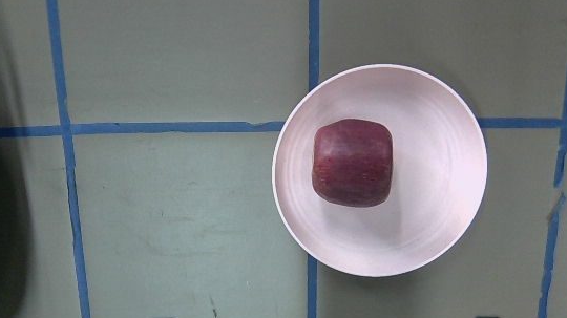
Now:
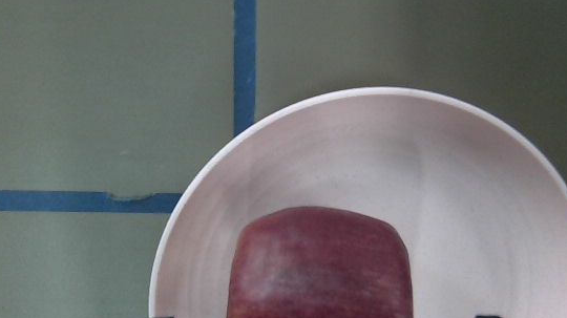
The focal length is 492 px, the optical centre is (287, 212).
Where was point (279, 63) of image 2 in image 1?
[331, 55]
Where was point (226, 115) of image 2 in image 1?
[305, 82]
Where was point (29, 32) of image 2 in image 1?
[212, 44]
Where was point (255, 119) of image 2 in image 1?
[319, 82]
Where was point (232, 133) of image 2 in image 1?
[308, 90]
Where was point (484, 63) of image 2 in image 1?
[432, 51]
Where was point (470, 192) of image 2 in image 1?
[426, 115]
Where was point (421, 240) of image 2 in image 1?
[403, 141]
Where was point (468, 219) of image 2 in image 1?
[426, 129]
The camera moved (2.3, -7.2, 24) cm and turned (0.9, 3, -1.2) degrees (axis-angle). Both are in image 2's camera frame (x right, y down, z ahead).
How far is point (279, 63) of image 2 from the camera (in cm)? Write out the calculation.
In image 1: (331, 55)
Lens distortion: small
With the camera's turn undone = (331, 55) rotated by (-0.9, -3, 1.2) degrees = (308, 65)
Shift in x = 308 - 279 = 29 px
Pixels from centre = 308 - 287 = 21 px
Depth = (focal length * move right - pixels from centre * move ahead) / shift = (492 * 2.3 - 21 * 24) / 29 = (1131.6 - 504) / 29 = 627.6 / 29 = 21.6 cm
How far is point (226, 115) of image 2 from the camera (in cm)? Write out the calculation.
In image 1: (305, 82)
Lens distortion: small
With the camera's turn undone = (305, 82) rotated by (-0.9, -3, 1.2) degrees = (282, 90)
Shift in x = 282 - 226 = 56 px
Pixels from centre = 282 - 287 = -5 px
Depth = (focal length * move right - pixels from centre * move ahead) / shift = (492 * 2.3 - (-5) * 24) / 56 = (1131.6 - (-120)) / 56 = 1251.6 / 56 = 22.3 cm
